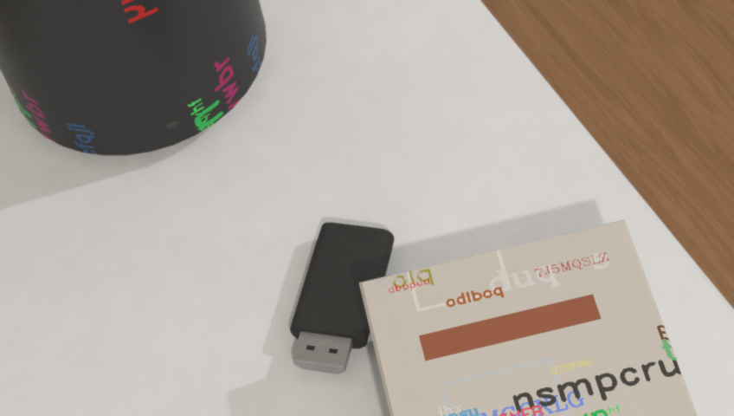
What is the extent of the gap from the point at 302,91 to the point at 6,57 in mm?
88

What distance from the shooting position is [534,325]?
1.260 ft

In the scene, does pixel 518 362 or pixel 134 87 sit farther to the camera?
pixel 134 87

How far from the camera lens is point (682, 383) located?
1.214 ft

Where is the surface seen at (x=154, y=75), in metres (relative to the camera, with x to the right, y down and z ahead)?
(-0.059, -0.036, 0.438)

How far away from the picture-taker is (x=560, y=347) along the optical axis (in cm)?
38.0

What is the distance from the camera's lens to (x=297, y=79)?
0.478 metres

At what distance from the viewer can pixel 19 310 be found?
17.38 inches

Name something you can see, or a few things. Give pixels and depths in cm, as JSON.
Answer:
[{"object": "plug", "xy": [338, 295], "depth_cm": 42.2}]

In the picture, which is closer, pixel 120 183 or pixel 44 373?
pixel 44 373

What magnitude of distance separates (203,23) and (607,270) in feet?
0.431

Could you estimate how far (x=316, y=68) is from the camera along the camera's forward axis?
480 mm

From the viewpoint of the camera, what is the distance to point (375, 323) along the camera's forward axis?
39.0cm

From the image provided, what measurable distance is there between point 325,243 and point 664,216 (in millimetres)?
994

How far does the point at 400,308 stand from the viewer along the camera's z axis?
15.43 inches

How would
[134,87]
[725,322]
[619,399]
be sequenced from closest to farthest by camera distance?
[619,399] < [725,322] < [134,87]

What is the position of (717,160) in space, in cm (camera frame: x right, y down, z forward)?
(31.3, -4.2, 141.6)

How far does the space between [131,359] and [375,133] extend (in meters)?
0.097
